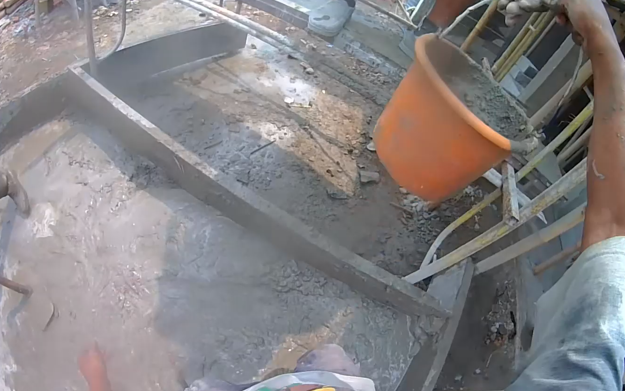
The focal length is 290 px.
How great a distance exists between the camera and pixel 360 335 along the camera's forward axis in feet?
3.650

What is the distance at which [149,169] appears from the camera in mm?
1238

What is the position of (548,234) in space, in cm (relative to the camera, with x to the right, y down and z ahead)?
(95.4, 17.5, 87.8)

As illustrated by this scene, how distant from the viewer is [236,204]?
1107 millimetres

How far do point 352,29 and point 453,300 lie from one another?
3.844 ft

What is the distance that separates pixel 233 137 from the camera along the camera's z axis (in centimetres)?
155.1

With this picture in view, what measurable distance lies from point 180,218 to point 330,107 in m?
1.247

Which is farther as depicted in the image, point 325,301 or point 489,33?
point 489,33

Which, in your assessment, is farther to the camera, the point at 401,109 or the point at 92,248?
the point at 92,248

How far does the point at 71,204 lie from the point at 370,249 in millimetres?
1542

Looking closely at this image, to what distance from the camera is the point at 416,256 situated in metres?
1.584

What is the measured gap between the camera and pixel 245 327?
3.489 ft

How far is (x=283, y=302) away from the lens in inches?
45.70

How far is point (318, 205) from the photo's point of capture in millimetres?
1520

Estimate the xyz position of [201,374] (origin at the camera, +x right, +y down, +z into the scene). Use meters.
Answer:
(-0.433, 0.698, 0.908)

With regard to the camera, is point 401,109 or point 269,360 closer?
point 401,109

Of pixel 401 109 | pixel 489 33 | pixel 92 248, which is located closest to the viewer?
pixel 401 109

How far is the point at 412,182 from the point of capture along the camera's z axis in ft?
1.416

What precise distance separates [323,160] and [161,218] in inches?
37.78

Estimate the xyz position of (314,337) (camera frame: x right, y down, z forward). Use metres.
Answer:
(0.005, 0.585, 1.090)

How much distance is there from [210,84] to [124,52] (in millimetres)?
634

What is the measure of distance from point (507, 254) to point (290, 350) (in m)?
1.019

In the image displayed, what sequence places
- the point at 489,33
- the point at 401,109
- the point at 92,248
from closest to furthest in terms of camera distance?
1. the point at 401,109
2. the point at 92,248
3. the point at 489,33
